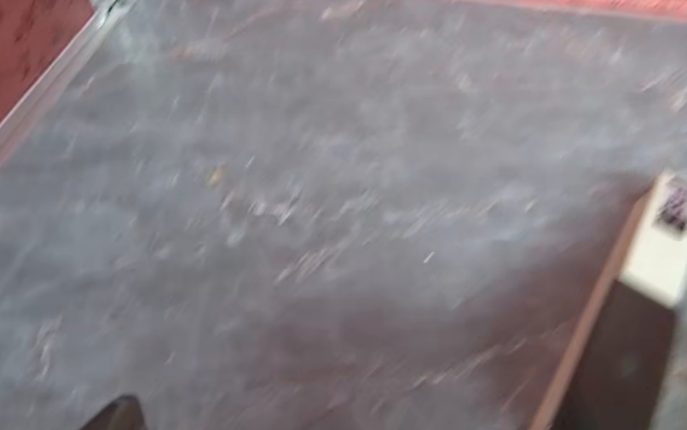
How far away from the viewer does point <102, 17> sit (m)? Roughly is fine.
0.48 metres

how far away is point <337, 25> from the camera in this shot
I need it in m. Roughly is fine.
0.40 metres

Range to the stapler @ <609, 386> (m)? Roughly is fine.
0.18 metres

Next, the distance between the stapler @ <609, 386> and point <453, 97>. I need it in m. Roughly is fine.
0.20 metres

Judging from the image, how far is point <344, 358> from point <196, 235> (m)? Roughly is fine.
0.10 metres

